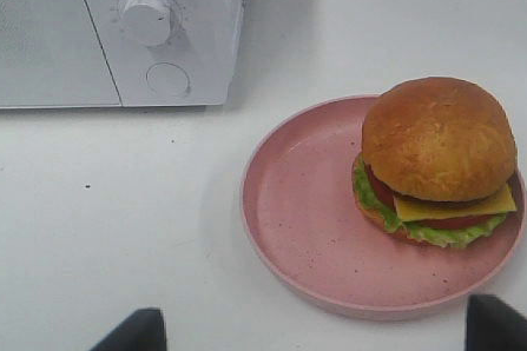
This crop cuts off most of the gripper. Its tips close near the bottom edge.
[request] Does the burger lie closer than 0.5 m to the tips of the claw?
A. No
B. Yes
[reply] B
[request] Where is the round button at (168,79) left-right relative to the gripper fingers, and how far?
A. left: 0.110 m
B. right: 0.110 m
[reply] A
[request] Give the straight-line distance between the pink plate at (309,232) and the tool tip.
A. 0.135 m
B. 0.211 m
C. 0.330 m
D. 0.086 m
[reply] C
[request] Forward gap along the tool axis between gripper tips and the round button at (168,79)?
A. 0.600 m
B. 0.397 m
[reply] B
